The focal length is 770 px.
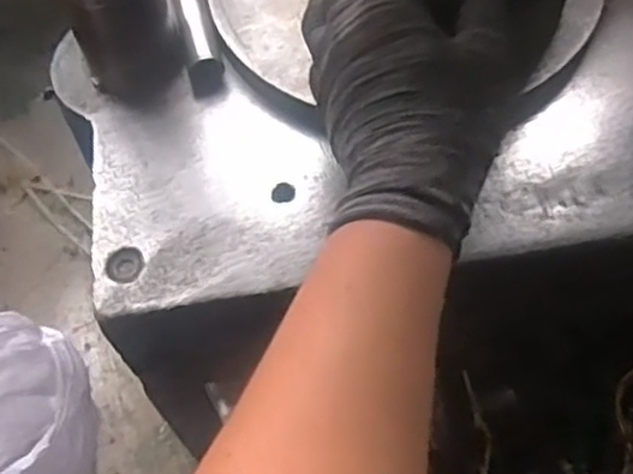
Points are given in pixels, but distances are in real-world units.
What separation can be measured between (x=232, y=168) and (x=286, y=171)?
1.33 inches

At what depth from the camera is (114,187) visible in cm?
46.8

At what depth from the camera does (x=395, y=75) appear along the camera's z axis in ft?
1.117

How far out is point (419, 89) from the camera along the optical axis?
34.2 cm

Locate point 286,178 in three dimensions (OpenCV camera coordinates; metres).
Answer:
(-0.019, -0.037, 0.469)

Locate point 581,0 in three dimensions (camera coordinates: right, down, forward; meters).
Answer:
(0.170, -0.152, 0.491)

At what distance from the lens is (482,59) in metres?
0.355

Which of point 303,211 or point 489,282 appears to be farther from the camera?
point 489,282

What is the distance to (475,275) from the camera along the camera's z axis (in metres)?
0.777

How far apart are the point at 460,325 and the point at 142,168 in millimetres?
419

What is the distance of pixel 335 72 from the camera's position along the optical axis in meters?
0.376

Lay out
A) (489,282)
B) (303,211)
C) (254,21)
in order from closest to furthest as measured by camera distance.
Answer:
(303,211), (254,21), (489,282)

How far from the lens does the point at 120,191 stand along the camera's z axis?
467mm

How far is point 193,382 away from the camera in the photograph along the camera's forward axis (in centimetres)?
52.0

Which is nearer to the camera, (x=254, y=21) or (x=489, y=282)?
(x=254, y=21)

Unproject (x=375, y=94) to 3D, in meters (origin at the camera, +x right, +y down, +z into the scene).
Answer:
(0.027, -0.066, 0.348)

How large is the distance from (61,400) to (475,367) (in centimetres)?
47.9

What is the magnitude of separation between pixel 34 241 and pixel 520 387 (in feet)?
1.972

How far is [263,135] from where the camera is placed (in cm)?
48.9

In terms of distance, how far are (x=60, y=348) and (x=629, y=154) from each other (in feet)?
1.124

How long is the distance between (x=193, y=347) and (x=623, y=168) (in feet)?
0.943

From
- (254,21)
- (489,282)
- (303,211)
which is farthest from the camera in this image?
(489,282)
